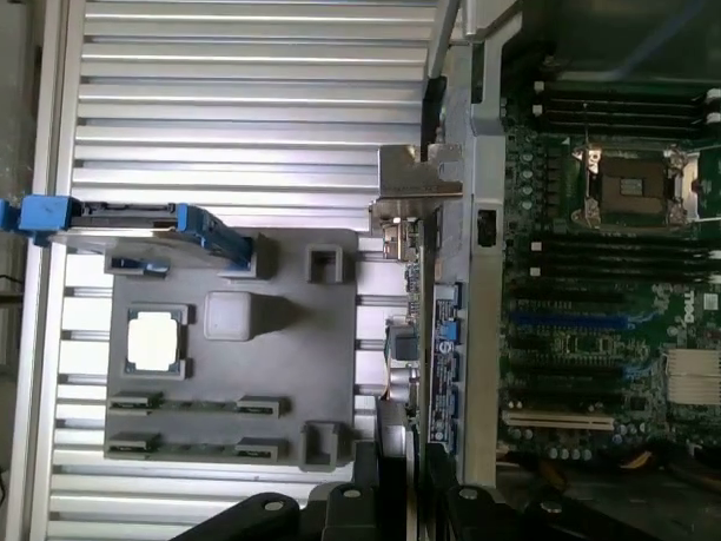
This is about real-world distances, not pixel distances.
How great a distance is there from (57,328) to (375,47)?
39.2 centimetres

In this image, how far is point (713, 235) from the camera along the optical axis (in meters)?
0.39

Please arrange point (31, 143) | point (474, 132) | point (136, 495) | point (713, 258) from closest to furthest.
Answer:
point (474, 132) < point (713, 258) < point (136, 495) < point (31, 143)

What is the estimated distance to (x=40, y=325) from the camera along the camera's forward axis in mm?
425

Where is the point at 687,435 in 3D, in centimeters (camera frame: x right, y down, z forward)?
(27.1, 13.7, 37.5)

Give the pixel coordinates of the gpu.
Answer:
(419, 332)

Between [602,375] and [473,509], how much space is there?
341 millimetres

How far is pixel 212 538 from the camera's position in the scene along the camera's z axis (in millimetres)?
79

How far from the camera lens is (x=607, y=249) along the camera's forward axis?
0.39 m

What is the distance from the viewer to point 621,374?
0.38 metres

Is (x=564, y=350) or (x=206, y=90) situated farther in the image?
(x=206, y=90)

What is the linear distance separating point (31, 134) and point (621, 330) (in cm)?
146.9

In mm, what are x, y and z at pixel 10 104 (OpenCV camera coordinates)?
(-931, -441, 1232)

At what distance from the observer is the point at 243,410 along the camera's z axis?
0.39m

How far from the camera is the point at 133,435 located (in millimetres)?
395

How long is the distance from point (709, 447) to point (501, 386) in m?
0.18

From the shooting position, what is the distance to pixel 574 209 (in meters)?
0.39

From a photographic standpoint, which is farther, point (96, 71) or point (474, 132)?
point (96, 71)
